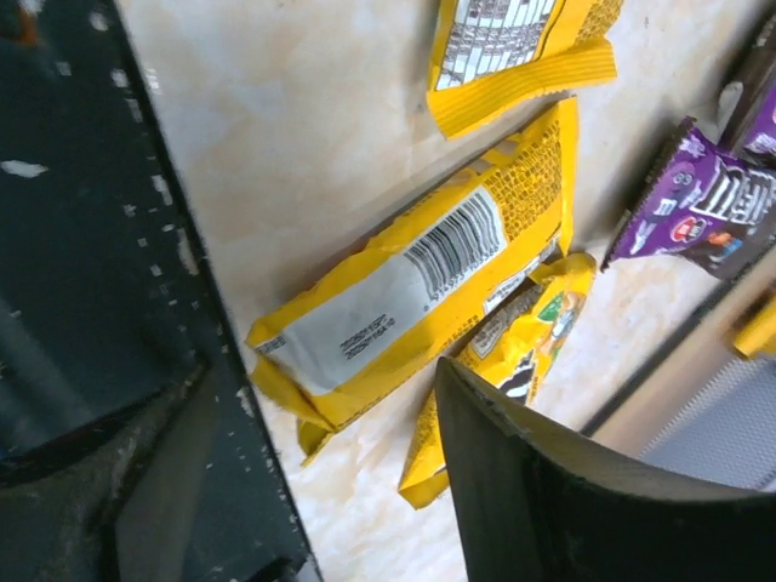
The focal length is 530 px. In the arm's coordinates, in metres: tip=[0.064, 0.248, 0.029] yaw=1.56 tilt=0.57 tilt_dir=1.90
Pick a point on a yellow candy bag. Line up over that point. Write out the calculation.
Yellow candy bag: pixel (343, 344)
Spot straight below the gripper: (324, 366)
Gap right in the picture ≈ 0.001 m
Gap up in the picture ≈ 0.015 m
Picture right, in the arm's axes = (cos(yaw), sin(yaw)) = (cos(1.56), sin(1.56)) = (0.011, 1.000)
Picture up, in the arm's axes = (-sin(yaw), cos(yaw)) = (-1.000, 0.011)
Move = gap right * picture right + gap up * picture up = 0.001 * (0.011, 1.000) + 0.015 * (-1.000, 0.011) = (-0.015, 0.001) m
Target = tip + move = (0.064, 0.248) + (-0.015, 0.001) = (0.049, 0.249) m
Length of the move = sqrt((-0.015)^2 + 0.001^2) = 0.015 m
Lined up before moving (within 0.02 m)? 0.015 < 0.02, so yes
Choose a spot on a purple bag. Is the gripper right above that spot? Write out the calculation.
Purple bag: pixel (714, 206)
Spot straight below the gripper: (324, 366)
Gap right in the picture ≈ 0.186 m
Gap up in the picture ≈ 0.001 m
Picture right, in the arm's axes = (cos(yaw), sin(yaw)) = (cos(1.56), sin(1.56)) = (0.011, 1.000)
Picture up, in the arm's axes = (-sin(yaw), cos(yaw)) = (-1.000, 0.011)
Move = gap right * picture right + gap up * picture up = 0.186 * (0.011, 1.000) + 0.001 * (-1.000, 0.011) = (0.001, 0.186) m
Target = tip + move = (0.064, 0.248) + (0.001, 0.186) = (0.065, 0.434) m
Length of the move = sqrt(0.001^2 + 0.186^2) = 0.186 m
Lined up (within 0.02 m)? 0.186 >= 0.02, so no
